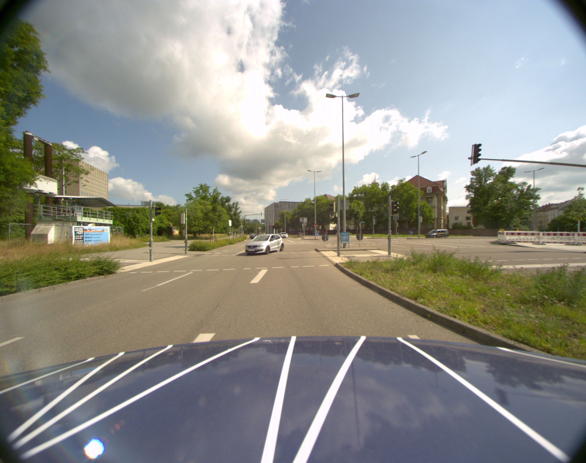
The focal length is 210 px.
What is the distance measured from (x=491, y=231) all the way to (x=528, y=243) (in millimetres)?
54286

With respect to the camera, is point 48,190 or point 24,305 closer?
point 24,305

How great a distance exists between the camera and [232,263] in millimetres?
11692

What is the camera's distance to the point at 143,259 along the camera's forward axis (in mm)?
13345

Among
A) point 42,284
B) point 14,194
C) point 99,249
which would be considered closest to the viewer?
point 42,284

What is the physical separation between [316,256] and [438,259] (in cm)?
711

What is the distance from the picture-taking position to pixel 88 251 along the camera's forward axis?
575 inches

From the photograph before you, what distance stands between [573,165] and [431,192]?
71871mm

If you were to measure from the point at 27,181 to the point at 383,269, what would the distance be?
18427mm

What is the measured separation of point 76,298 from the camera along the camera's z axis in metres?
5.81

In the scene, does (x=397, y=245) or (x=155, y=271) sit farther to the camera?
(x=397, y=245)

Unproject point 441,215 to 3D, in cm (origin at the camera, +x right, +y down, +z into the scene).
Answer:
(5264, -655, 7352)

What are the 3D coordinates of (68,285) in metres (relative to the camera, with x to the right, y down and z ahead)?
(-7.40, 1.70, 6.74)

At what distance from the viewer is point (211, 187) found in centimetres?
5910

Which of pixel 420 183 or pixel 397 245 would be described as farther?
pixel 420 183

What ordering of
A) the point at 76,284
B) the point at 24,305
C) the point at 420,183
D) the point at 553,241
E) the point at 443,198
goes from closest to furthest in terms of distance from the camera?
the point at 24,305 < the point at 76,284 < the point at 553,241 < the point at 443,198 < the point at 420,183

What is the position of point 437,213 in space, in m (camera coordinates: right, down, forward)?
(51.75, -7.11, 74.35)

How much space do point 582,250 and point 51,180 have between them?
1783 inches

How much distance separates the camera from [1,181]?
33.1ft

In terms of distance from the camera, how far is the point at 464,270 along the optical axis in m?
5.86

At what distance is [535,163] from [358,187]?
67.7 meters

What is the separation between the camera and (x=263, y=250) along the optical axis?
13983 mm

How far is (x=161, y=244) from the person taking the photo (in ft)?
86.3
